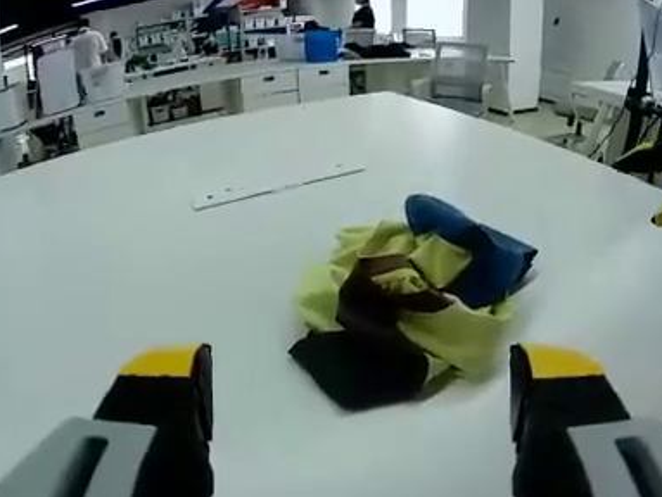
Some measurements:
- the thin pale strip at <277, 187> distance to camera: 56.9cm
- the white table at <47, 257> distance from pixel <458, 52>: 306.3cm
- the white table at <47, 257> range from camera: 41.8cm
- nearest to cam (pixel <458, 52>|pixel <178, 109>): Pixel <458, 52>
